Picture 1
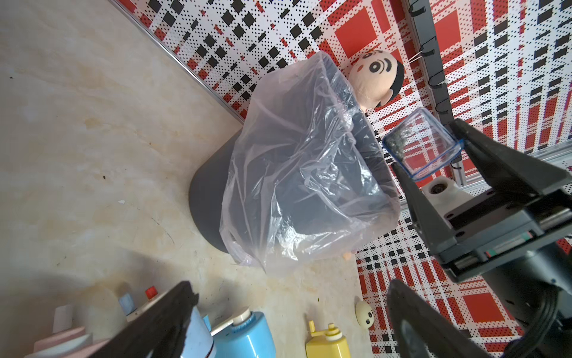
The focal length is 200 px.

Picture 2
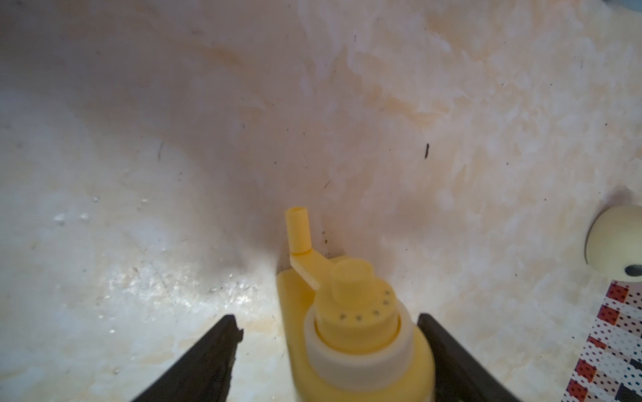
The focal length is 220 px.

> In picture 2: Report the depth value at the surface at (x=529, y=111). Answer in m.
Around 0.177 metres.
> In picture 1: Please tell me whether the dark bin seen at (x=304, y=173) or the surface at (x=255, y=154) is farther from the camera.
The surface at (x=255, y=154) lies farther out.
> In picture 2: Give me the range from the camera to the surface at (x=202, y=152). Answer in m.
0.111 metres or so.
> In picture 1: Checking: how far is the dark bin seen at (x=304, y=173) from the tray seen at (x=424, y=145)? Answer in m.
I get 0.121 metres.
